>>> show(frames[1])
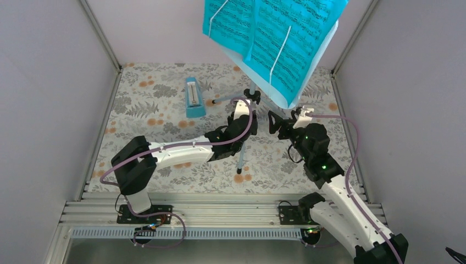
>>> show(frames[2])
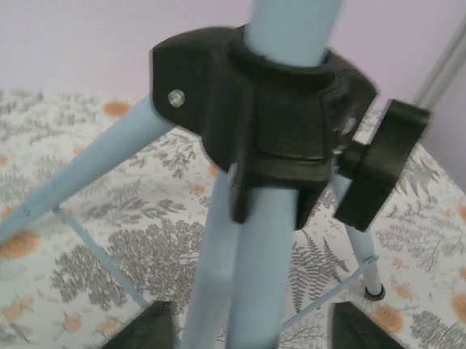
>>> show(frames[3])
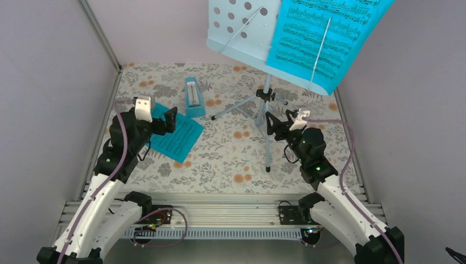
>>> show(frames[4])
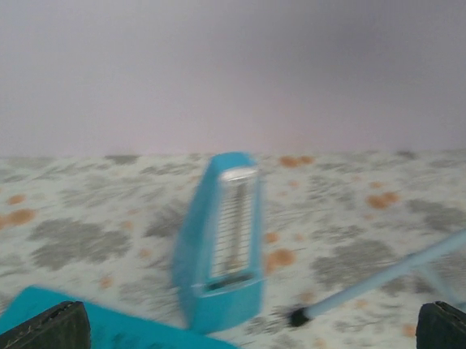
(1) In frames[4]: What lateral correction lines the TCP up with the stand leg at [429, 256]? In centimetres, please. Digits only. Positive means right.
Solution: 17.7
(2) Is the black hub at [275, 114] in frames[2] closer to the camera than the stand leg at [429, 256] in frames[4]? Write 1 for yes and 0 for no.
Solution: 1
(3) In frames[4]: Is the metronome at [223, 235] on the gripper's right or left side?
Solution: left
